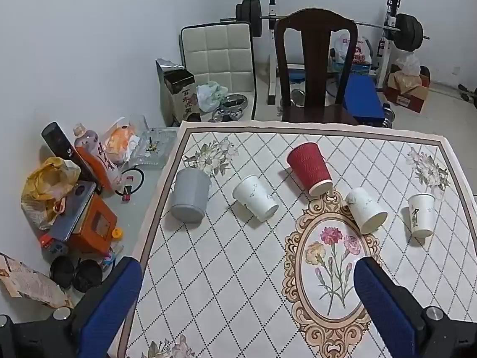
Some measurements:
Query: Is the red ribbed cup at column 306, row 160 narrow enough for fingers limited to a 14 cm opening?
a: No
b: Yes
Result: b: Yes
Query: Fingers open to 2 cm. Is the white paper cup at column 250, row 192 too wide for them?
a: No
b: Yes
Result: b: Yes
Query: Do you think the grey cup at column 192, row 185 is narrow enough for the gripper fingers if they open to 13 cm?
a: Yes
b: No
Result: a: Yes
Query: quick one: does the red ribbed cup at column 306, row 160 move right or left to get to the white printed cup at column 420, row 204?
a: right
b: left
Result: a: right
